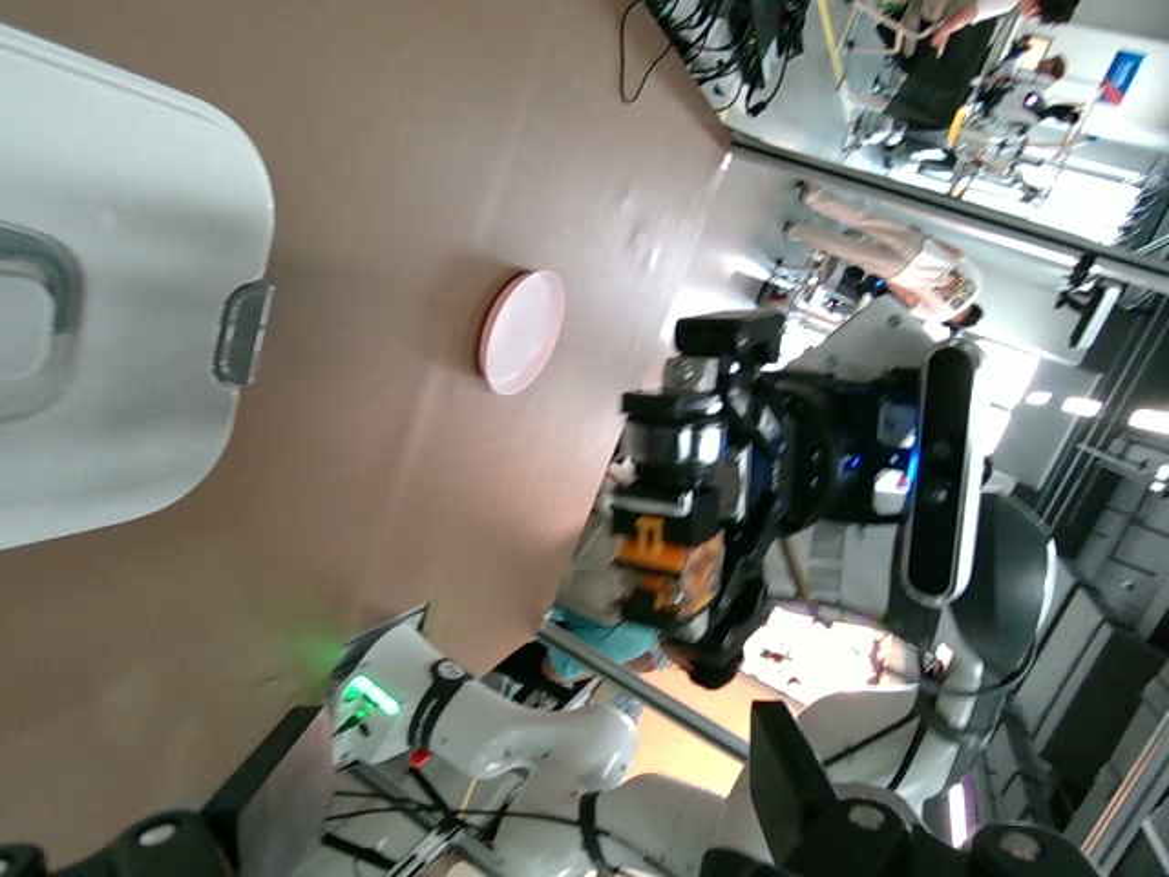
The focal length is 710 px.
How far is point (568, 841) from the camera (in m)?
0.849
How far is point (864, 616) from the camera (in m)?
0.322
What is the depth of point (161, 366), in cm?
39.4
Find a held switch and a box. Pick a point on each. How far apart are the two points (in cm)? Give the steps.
Held switch: pixel (658, 541), depth ~ 27.8 cm
Box: pixel (110, 274), depth ~ 34.9 cm
Gap across the image ~ 29.2 cm
Depth gap = 34.9 - 27.8 = 7.1 cm
Straight-line distance = sqrt(gap across the image**2 + depth gap**2) = sqrt(29.2**2 + 7.1**2) = 30.1 cm
